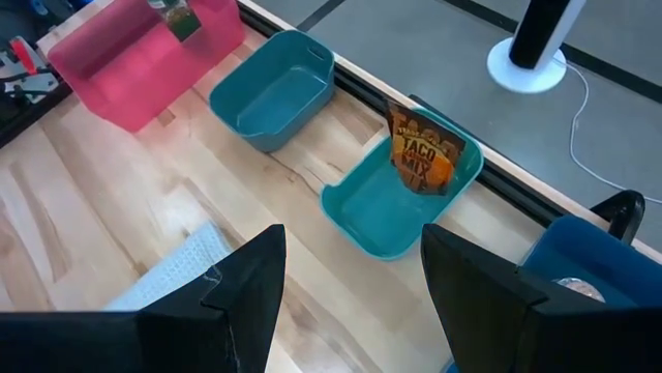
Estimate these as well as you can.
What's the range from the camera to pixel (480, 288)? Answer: 7.3 centimeters.
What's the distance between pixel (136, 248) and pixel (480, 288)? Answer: 44.6 centimeters.
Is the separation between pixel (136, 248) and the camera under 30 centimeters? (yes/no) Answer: No.
